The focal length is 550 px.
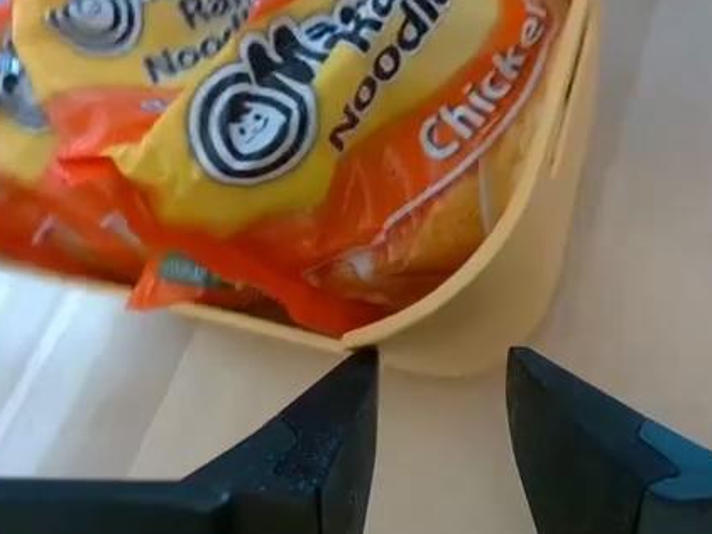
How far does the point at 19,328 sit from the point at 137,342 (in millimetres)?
86

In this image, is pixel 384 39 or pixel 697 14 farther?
pixel 697 14

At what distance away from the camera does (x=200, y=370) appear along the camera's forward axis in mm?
212

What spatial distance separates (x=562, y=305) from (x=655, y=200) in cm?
4.3

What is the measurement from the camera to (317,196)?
0.383 ft

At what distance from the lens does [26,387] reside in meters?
0.255

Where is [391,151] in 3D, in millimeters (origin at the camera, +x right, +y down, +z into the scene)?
(8, -25, 118)

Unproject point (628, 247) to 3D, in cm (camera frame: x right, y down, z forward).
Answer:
(8.0, -0.6, 15.7)

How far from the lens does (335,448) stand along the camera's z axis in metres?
0.066

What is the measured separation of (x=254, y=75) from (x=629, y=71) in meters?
0.137

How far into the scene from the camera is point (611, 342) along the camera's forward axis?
14.8cm

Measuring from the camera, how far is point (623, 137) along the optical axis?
17.3 centimetres

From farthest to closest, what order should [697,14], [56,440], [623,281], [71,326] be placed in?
[71,326]
[56,440]
[697,14]
[623,281]

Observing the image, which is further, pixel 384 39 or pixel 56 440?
pixel 56 440

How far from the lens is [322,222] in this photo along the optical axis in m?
0.119

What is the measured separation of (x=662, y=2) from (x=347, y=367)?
7.20 inches

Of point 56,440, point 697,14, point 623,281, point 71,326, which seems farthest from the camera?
point 71,326

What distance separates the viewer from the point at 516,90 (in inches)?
4.57

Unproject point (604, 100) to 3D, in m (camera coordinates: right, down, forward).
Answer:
(0.085, -0.057, 0.182)

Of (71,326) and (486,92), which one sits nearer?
(486,92)

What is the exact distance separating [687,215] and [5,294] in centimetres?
31.6

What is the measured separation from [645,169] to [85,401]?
0.230 m

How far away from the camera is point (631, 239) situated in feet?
0.517
